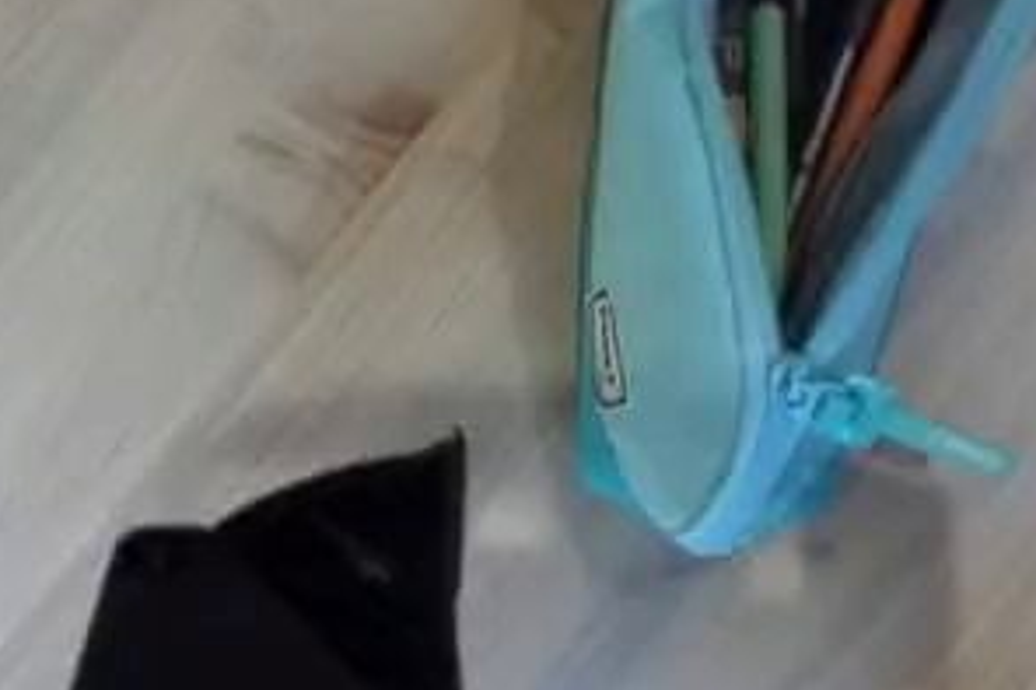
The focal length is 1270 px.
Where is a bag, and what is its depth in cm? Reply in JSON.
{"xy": [673, 274], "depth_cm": 33.2}
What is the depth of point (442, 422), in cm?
40.5
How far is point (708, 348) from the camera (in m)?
0.32
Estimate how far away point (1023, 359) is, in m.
0.40
